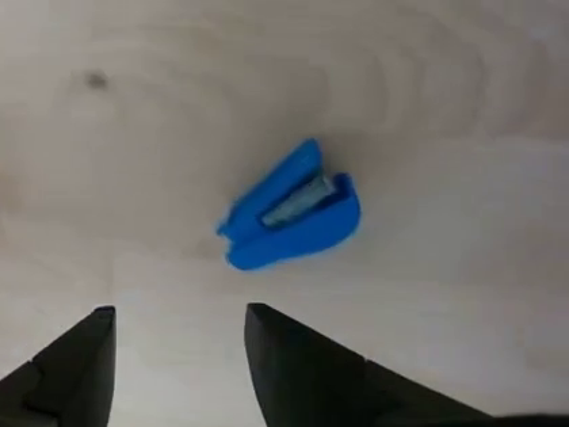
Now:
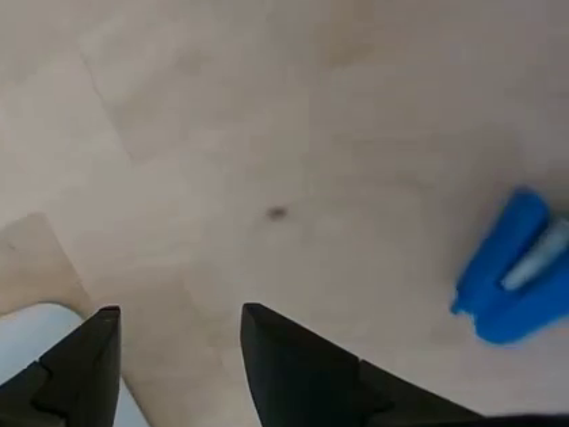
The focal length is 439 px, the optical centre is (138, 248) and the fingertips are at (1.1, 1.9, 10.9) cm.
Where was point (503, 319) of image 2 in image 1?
[252, 249]
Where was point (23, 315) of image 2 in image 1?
out of view
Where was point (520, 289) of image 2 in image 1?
[274, 227]
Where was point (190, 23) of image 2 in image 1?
out of view
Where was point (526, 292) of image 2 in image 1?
[276, 231]
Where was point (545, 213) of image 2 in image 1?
[318, 166]
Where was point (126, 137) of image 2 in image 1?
out of view
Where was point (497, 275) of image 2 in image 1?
[261, 211]
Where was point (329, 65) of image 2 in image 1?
out of view
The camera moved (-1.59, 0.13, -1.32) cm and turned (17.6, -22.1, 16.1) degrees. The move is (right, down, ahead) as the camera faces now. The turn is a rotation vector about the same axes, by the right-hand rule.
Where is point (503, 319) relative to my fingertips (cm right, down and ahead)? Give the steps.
In image 1: (252, 249)
Lens distortion: small, but there's too little parallax to triangulate reliably
Estimated depth ≈ 11.3 cm
Right of the camera = (x - centre x) × depth / focal length = (503 - 138) × 11.3 / 439 = 9.4 cm
Down from the camera = (y - centre y) × depth / focal length = (319 - 248) × 11.3 / 439 = 1.8 cm
From the fingertips = (right, down, depth) - fingertips = (9.4, 1.8, 11.3) - (1.1, 1.9, 10.9) = (8.3, -0.1, 0.4) cm
Between the fingers? no
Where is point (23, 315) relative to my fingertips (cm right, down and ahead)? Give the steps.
In image 1: out of view, so can't triangulate
Estimated depth ≈ 20.8 cm
Right of the camera = (x - centre x) × depth / focal length = (23 - 138) × 20.8 / 439 = -5.4 cm
Down from the camera = (y - centre y) × depth / focal length = (315 - 248) × 20.8 / 439 = 3.2 cm
From the fingertips = (right, down, depth) - fingertips = (-5.4, 3.2, 20.8) - (1.1, 1.9, 10.9) = (-6.5, 1.3, 9.9) cm
Between the fingers? no
